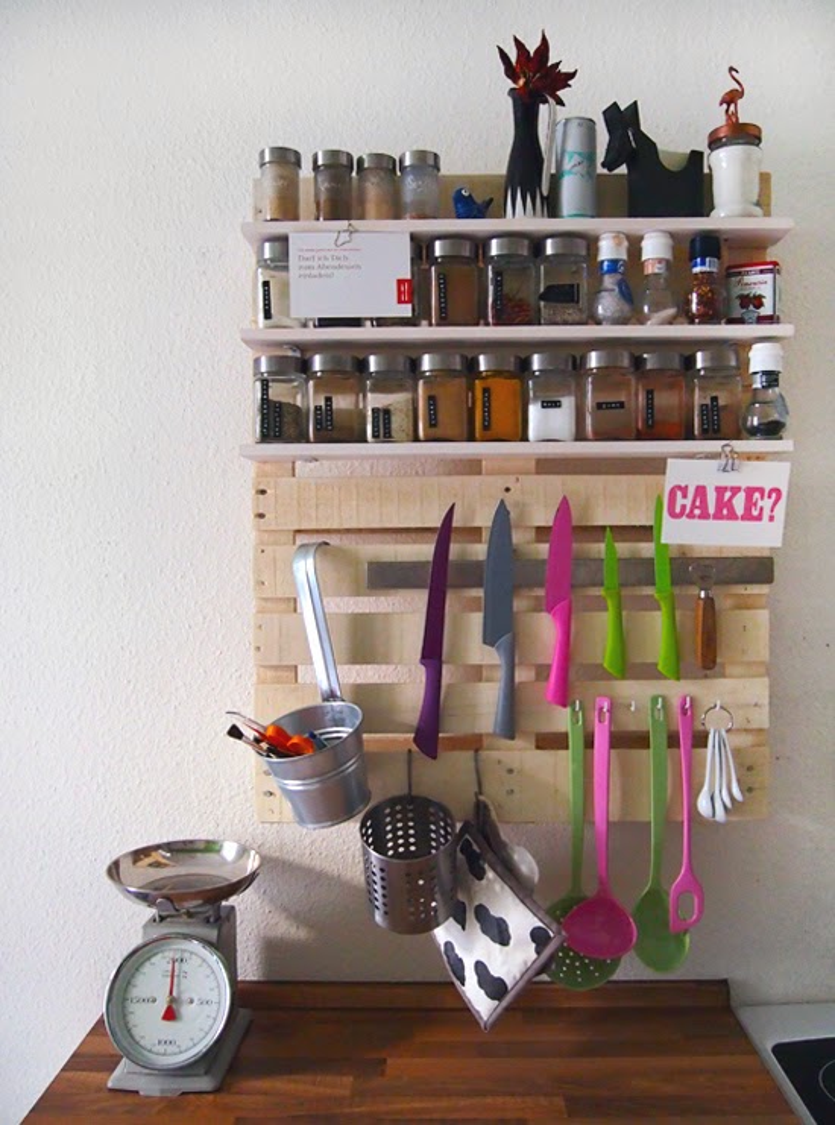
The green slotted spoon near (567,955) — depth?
~163 cm
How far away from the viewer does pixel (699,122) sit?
~168 cm
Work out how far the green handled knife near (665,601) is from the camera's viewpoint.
~159 cm
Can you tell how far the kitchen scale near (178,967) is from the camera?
~156 cm
